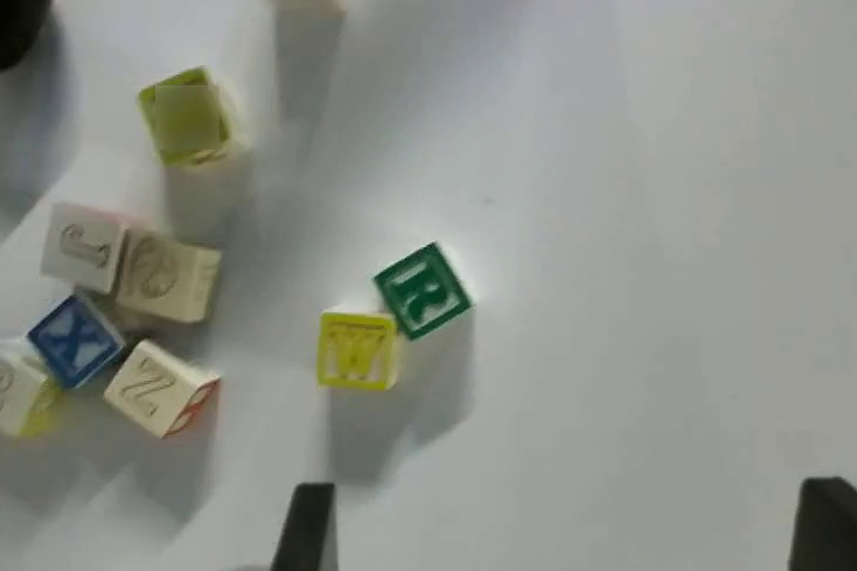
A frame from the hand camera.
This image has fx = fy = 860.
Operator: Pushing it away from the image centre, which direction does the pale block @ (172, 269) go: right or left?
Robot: Left.
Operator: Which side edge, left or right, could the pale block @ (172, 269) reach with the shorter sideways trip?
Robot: Left.
